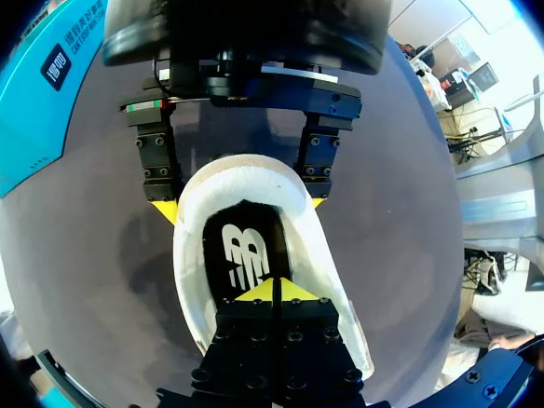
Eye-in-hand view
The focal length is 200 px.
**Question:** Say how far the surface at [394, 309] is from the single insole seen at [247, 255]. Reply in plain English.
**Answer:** Between the surface at [394, 309] and the single insole seen at [247, 255], the distance is 8.8in.

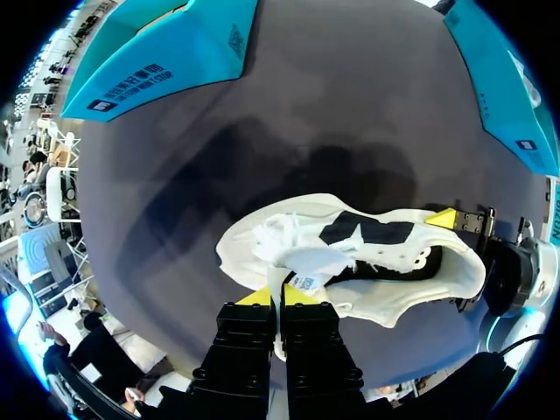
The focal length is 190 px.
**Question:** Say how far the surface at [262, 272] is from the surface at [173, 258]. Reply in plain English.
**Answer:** Between the surface at [262, 272] and the surface at [173, 258], the distance is 7.2in.

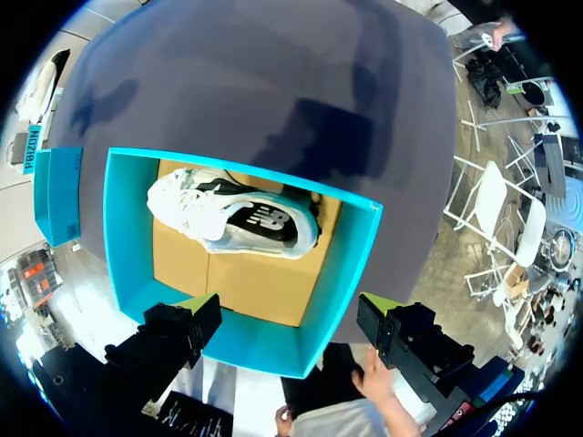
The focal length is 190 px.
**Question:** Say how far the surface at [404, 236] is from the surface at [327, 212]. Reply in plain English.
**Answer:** Between the surface at [404, 236] and the surface at [327, 212], the distance is 6.6in.

